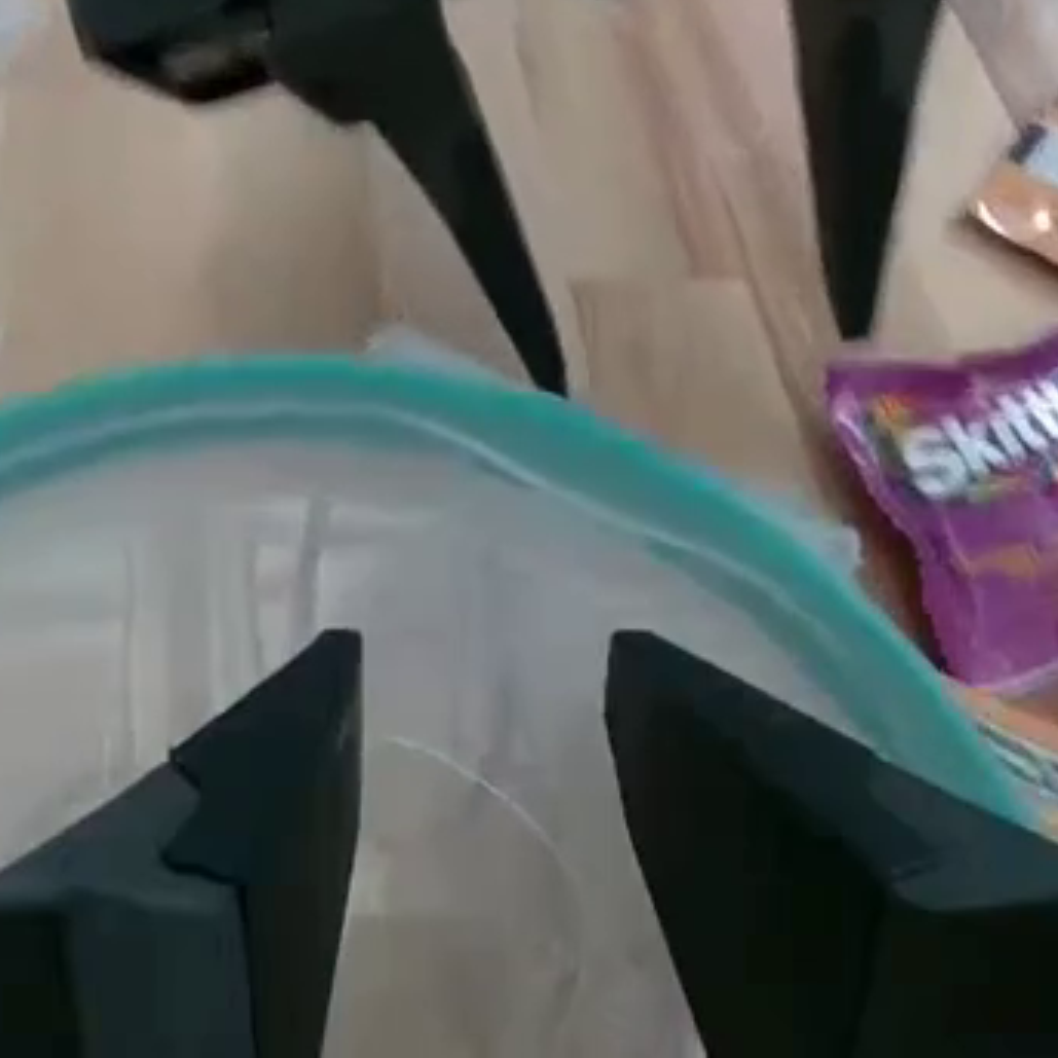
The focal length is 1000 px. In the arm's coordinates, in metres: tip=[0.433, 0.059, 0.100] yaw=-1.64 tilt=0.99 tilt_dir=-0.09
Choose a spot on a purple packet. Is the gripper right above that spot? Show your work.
Purple packet: pixel (1010, 445)
Going straight down, the gripper lands at: (456, 884)
Gap right in the image ≈ 0.124 m
Gap up in the image ≈ 0.091 m
Image right, in the arm's axes = (cos(yaw), sin(yaw)) = (cos(-1.64), sin(-1.64)) = (-0.069, -0.998)
Image up, in the arm's axes = (-sin(yaw), cos(yaw)) = (0.998, -0.069)
Move = gap right × image right + gap up × image up = 0.124 × (-0.069, -0.998) + 0.091 × (0.998, -0.069) = (0.082, -0.130) m
Goal = tip + move = (0.433, 0.059) + (0.082, -0.130) = (0.515, -0.071) m
Distance to move = √(0.082² + (-0.130)²) = 0.154 m
Lined up (within 0.02 m)? 0.154 ≥ 0.02, so no
